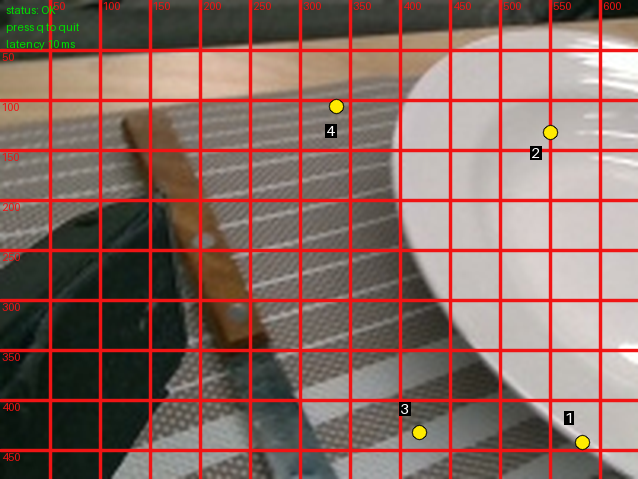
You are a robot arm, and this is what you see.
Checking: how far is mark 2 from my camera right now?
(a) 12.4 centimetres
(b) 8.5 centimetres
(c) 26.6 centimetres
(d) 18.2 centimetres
c
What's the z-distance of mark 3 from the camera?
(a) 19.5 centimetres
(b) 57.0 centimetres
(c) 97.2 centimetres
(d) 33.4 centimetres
a
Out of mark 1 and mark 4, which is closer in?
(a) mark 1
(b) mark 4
a
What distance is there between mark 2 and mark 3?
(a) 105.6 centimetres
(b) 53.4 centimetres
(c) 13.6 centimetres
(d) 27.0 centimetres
c
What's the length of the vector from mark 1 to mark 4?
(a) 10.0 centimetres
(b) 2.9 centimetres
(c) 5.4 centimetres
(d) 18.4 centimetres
d
